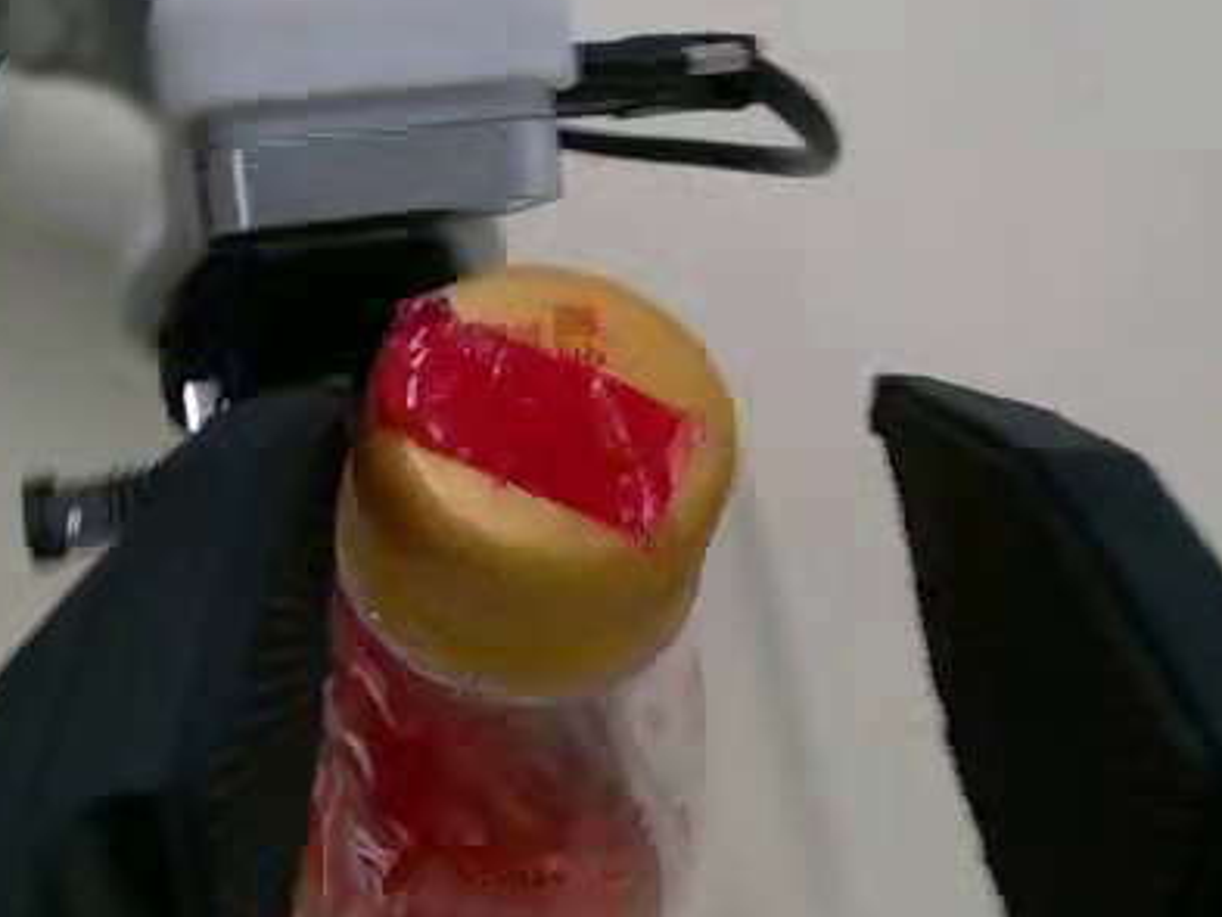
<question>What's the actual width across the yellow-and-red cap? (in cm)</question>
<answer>2.9</answer>
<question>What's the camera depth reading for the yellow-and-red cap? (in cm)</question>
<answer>9.6</answer>
